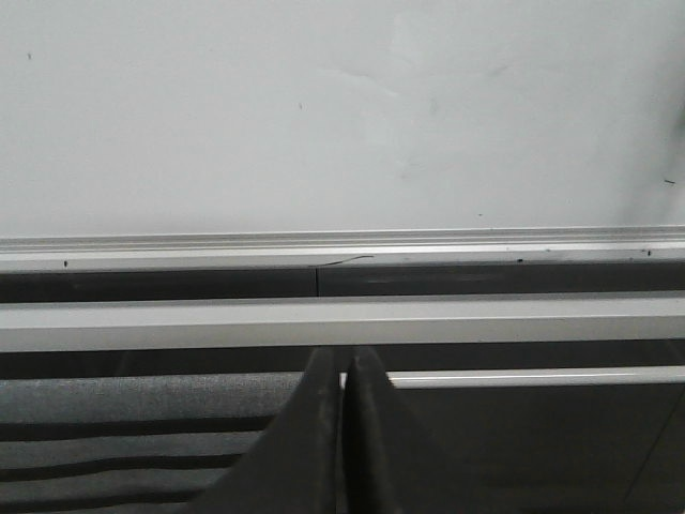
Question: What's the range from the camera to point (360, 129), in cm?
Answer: 22.6 centimetres.

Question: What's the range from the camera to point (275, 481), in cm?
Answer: 6.6 centimetres.

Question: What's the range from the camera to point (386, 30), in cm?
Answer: 20.4 centimetres.

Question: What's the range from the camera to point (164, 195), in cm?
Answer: 24.4 centimetres.

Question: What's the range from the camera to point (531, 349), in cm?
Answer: 31.2 centimetres.

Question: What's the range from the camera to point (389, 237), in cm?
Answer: 25.9 centimetres.

